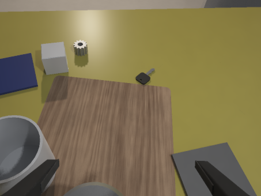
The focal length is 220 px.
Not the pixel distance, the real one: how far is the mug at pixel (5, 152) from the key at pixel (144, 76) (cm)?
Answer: Looks like 26.9 centimeters.
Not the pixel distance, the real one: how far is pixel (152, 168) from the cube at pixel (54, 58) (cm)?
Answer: Looks like 25.4 centimeters.
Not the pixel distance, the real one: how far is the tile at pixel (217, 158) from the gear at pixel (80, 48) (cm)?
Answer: Looks like 32.2 centimeters.
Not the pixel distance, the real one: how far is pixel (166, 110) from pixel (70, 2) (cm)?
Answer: Looks like 172.7 centimeters.
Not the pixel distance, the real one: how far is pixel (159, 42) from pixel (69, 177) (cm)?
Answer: Looks like 34.7 centimeters.
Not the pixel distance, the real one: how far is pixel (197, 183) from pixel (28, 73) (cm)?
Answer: Looks like 34.8 centimeters.
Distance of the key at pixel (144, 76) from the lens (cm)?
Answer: Looks like 43.2 centimeters.
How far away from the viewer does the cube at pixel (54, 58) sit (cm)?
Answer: It's roughly 39.0 centimeters from the lens.
